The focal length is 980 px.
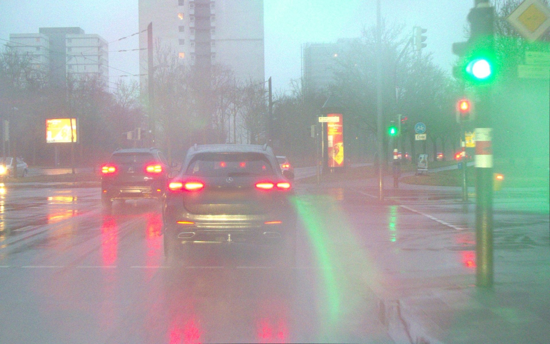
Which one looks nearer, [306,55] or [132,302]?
[132,302]

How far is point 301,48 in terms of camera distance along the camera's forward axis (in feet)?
159

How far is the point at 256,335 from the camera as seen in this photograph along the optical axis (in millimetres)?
12627

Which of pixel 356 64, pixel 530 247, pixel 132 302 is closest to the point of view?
pixel 530 247

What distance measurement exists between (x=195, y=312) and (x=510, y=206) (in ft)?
14.0

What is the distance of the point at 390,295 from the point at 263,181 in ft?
8.98

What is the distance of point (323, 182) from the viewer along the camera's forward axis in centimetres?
1271

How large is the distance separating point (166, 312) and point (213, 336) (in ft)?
2.23

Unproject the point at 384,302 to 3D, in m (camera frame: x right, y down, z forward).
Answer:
(1.20, 1.44, 10.63)

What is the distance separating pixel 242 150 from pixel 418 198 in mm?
2784

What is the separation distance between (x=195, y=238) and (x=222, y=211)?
0.49 metres

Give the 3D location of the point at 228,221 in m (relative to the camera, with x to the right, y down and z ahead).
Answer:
(-0.57, 0.68, 12.68)

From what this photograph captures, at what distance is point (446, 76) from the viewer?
10820mm

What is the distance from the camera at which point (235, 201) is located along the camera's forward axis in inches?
500

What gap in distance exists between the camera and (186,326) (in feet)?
41.3

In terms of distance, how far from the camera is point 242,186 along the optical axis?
12.7m

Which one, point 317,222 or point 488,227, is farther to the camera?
point 317,222

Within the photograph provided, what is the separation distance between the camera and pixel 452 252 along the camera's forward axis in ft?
35.6

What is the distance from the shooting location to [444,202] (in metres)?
10.9

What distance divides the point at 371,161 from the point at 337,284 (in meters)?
1.63

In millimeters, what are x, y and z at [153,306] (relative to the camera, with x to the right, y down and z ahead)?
(-1534, 1748, 12564)

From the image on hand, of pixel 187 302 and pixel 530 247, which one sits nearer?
pixel 530 247

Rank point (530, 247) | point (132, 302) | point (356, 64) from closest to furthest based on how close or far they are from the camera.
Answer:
point (530, 247), point (132, 302), point (356, 64)
